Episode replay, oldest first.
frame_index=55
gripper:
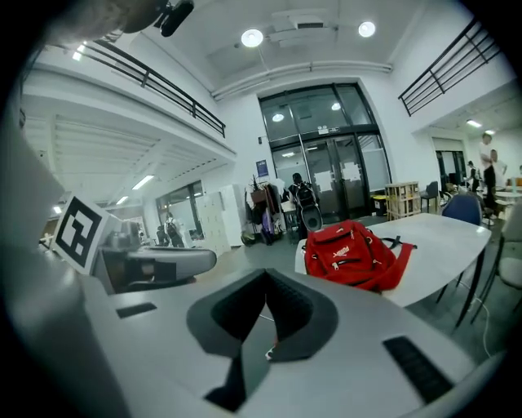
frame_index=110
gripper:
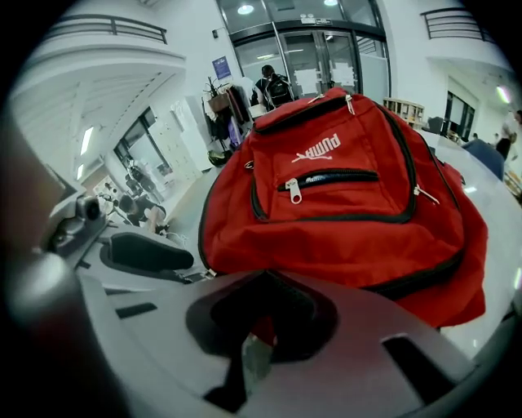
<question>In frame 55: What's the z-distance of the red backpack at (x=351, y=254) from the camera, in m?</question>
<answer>approximately 0.44 m</answer>
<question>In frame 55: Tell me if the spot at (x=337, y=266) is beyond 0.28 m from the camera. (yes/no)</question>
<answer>yes</answer>
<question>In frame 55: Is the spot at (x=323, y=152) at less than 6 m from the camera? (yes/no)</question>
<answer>yes</answer>
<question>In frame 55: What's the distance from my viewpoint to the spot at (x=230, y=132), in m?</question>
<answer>approximately 3.24 m</answer>
